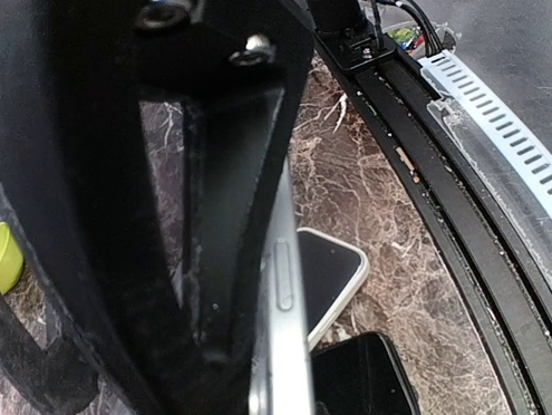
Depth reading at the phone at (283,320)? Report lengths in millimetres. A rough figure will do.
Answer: 68 mm
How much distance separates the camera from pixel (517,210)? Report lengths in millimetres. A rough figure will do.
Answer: 244 mm
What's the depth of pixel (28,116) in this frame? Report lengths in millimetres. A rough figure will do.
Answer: 29 mm
